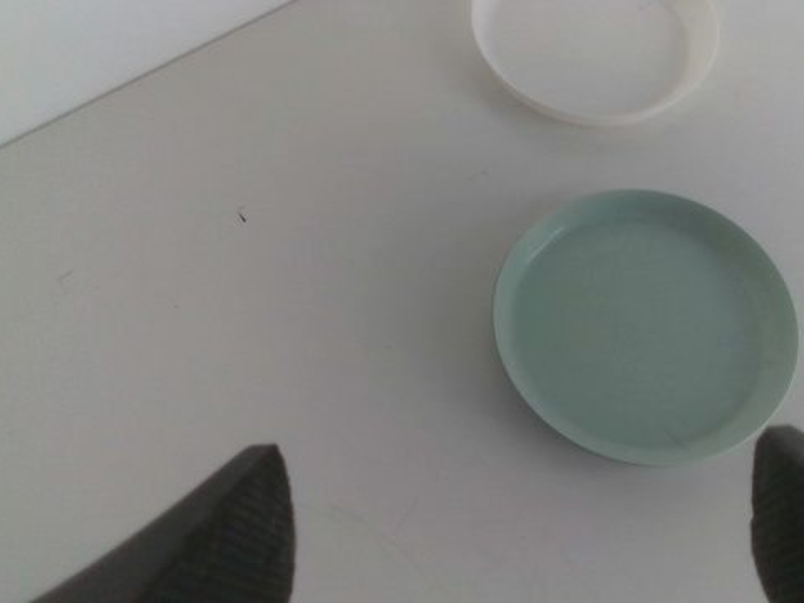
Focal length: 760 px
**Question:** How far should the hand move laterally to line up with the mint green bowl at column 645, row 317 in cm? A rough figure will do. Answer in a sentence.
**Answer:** The lateral move that lines the hand up with the mint green bowl is 9 cm to the right.

